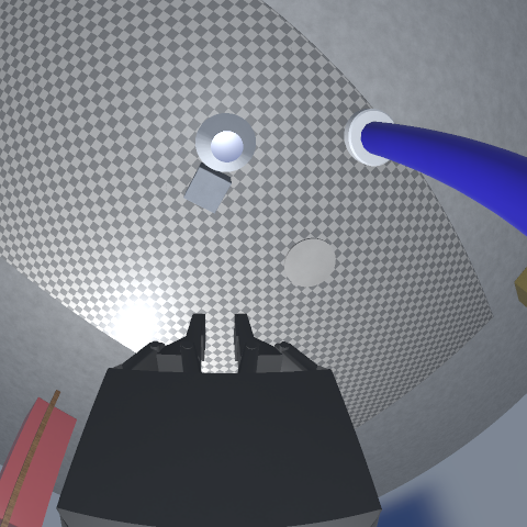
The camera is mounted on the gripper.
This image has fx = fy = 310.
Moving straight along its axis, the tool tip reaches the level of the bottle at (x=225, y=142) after 154 mm.
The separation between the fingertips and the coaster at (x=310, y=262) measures 375 mm.
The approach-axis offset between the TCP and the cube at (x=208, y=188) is 273 mm.
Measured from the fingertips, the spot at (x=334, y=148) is 374 mm away.
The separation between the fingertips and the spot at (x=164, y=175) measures 334 mm.
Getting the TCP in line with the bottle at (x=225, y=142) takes 5 mm to the right and 91 mm up.
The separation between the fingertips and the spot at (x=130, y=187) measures 351 mm.
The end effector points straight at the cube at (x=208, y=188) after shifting 17 mm to the left and 25 mm up.
